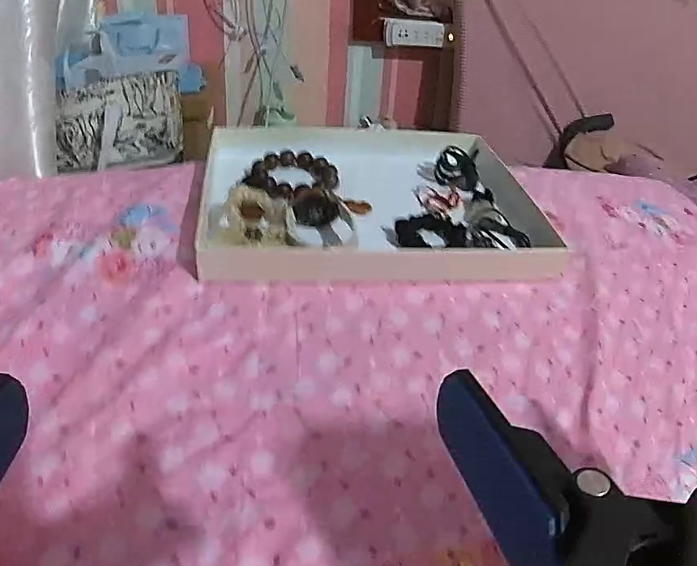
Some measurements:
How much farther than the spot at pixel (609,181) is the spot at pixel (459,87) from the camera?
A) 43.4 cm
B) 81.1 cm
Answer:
A
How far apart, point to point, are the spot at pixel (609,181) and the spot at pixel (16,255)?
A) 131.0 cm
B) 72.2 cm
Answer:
B
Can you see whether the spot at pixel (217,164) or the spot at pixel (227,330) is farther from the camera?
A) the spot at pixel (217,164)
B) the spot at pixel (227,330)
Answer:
A
